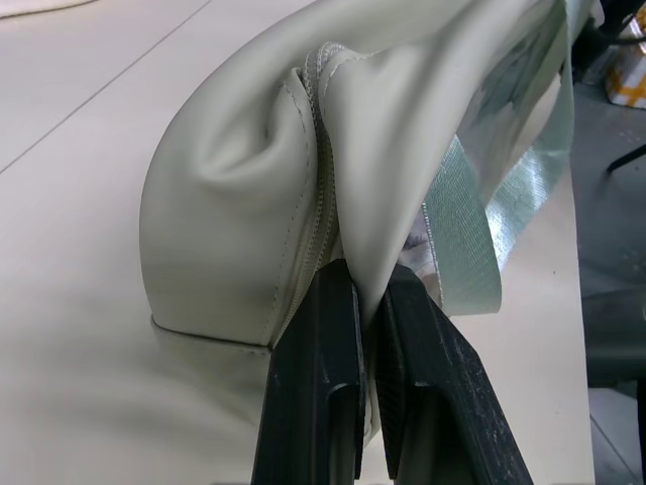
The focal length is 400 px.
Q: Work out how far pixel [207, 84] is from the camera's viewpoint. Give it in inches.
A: Its depth is about 3.9 in.
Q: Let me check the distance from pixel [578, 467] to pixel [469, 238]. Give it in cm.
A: Estimated: 13.2 cm.
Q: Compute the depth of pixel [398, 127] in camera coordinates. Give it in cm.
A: Around 8.5 cm.
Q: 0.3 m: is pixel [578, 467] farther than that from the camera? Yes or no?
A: no
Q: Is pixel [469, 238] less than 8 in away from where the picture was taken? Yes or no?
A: yes
